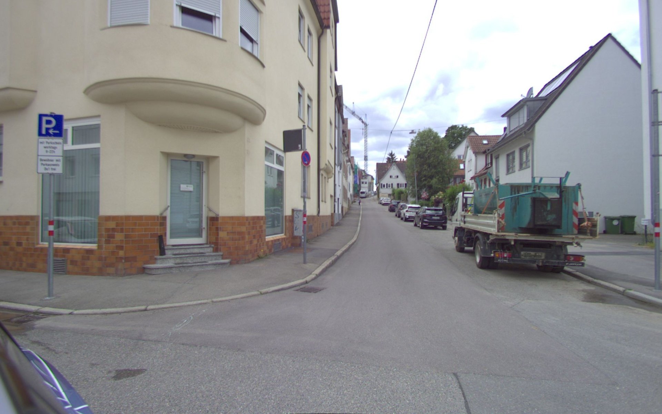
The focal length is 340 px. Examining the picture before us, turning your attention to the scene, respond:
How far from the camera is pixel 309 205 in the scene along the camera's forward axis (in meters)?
15.5

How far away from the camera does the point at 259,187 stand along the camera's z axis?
986 cm

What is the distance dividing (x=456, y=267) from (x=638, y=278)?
12.3 feet

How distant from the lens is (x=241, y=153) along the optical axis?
8817 millimetres

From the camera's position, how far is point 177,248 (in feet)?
26.8

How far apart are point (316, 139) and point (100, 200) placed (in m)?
10.8

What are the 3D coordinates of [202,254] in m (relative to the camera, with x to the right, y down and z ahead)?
(-3.00, 1.14, 8.38)

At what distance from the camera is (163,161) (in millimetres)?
8105

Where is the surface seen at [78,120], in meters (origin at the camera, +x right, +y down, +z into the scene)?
(-5.76, -1.92, 8.00)

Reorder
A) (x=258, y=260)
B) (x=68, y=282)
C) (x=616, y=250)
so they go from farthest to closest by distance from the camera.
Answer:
(x=616, y=250) > (x=258, y=260) > (x=68, y=282)

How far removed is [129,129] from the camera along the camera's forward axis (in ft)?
24.8

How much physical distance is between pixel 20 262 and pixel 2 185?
200 centimetres

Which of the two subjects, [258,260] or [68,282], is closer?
[68,282]

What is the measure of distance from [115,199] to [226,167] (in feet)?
8.23

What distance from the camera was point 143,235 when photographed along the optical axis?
7.63 meters

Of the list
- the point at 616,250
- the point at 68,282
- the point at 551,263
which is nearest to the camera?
the point at 68,282

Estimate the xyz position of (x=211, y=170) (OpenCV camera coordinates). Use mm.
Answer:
(-2860, -857, 8595)

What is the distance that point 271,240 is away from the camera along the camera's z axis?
35.4 ft

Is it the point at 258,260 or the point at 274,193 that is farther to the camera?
the point at 274,193

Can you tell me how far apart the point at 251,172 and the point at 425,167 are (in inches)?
1576

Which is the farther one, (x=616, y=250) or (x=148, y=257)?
(x=616, y=250)

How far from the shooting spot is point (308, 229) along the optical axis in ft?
50.2

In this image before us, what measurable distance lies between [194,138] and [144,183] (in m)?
1.52
